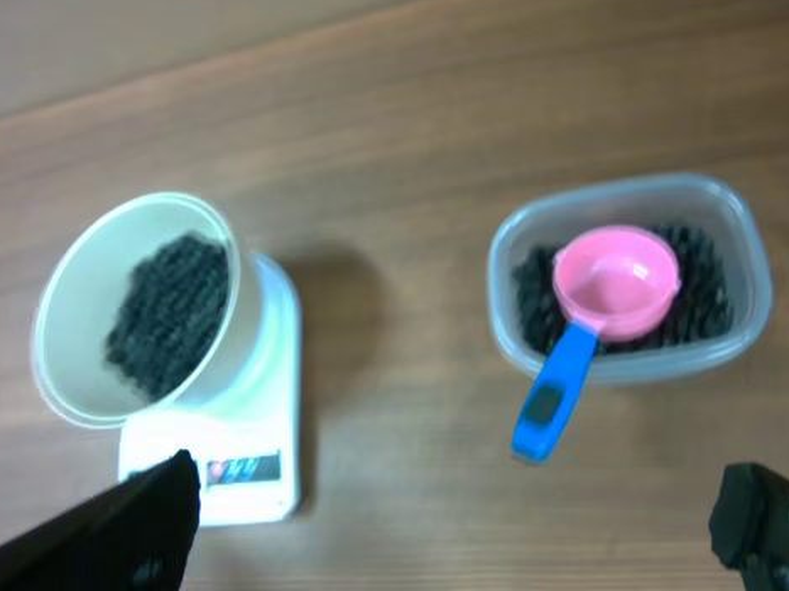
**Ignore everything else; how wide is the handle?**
~2.5 centimetres

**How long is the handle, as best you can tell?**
~8.3 centimetres

